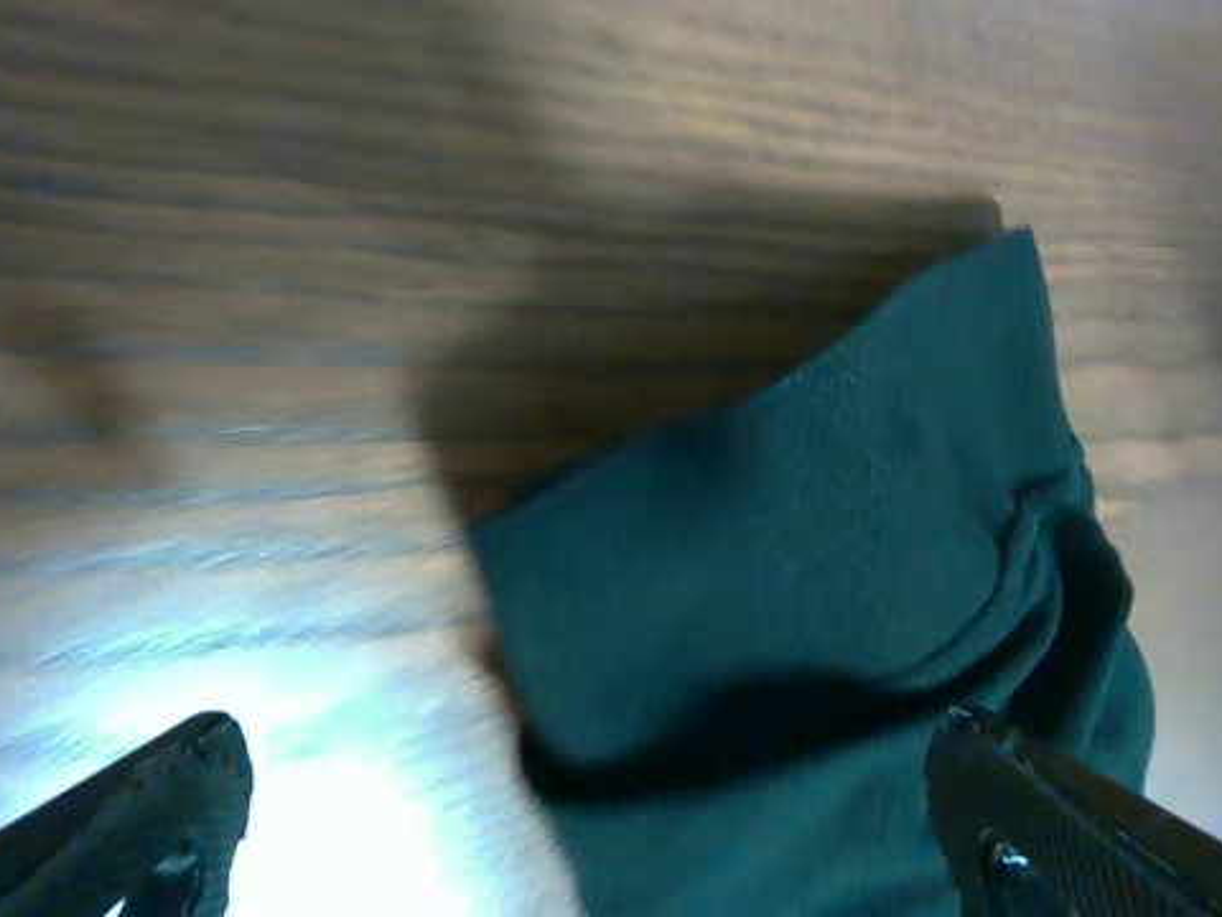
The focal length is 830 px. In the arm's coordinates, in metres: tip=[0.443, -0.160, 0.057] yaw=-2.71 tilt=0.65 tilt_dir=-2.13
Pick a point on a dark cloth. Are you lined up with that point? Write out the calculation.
Dark cloth: at (815, 569)
Where the gripper would land if lowered vertically: (392, 609)
Gap right in the picture ≈ 0.088 m
Gap up in the picture ≈ 0.000 m
Picture right, in the arm's axes = (cos(yaw), sin(yaw)) = (cos(-2.71), sin(-2.71)) = (-0.908, -0.418)
Picture up, in the arm's axes = (-sin(yaw), cos(yaw)) = (0.418, -0.908)
Move = gap right * picture right + gap up * picture up = 0.088 * (-0.908, -0.418) + 0.000 * (0.418, -0.908) = (-0.080, -0.037) m
New position = tip + move = (0.443, -0.160) + (-0.080, -0.037) = (0.363, -0.197) m
Length of the move = sqrt((-0.080)^2 + (-0.037)^2) = 0.088 m
Lined up (within 0.02 m)? 0.088 >= 0.02, so no
